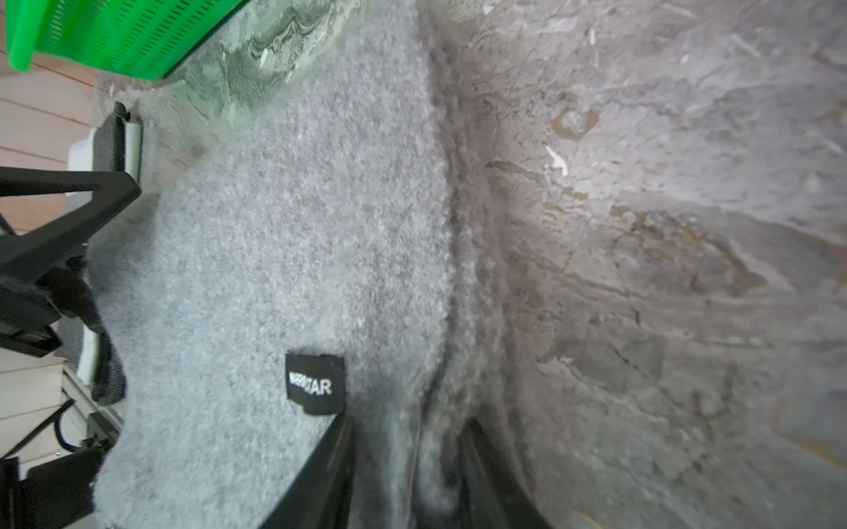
- What planar move lines the claw up with the basket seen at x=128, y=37, no forward motion?
- 0.235m to the left and 0.134m up should do it.
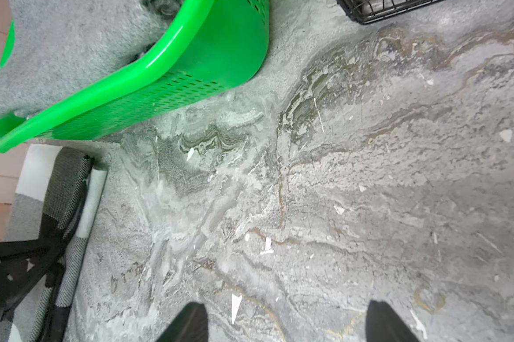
- What planar move lines the claw up with the basket seen at x=207, y=56, no forward motion?
- 0.059m to the left and 0.052m up should do it.
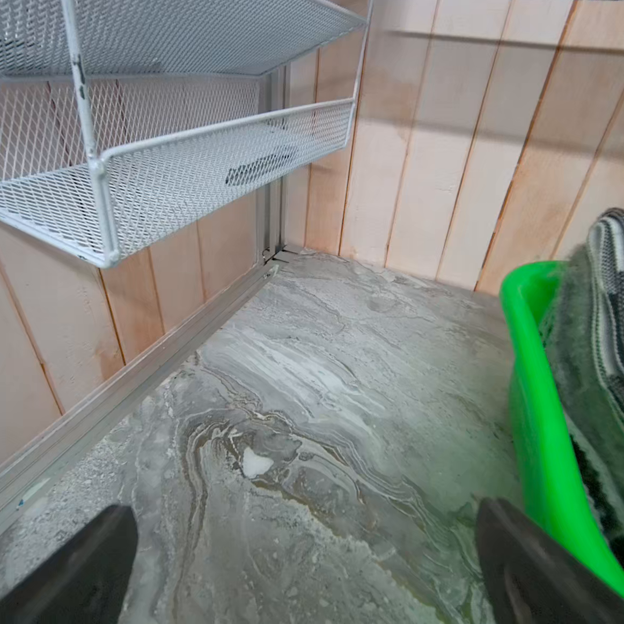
- What planar move lines the claw up with the basket seen at x=41, y=126, no forward motion?
- 0.166m to the left and 0.081m up should do it.
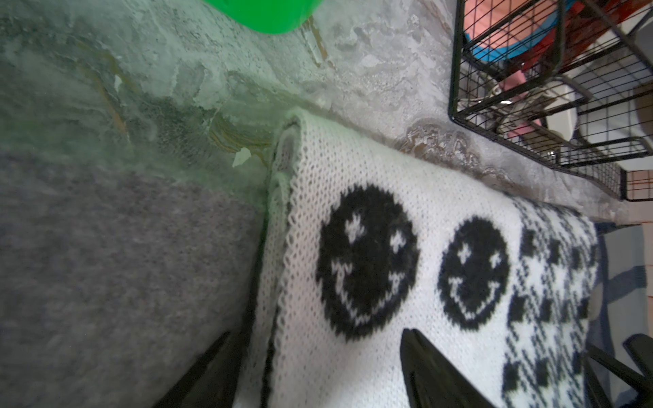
- What planar move lines the claw up with the basket seen at x=552, y=71, no forward motion?
- 0.136m to the right and 0.094m up should do it.
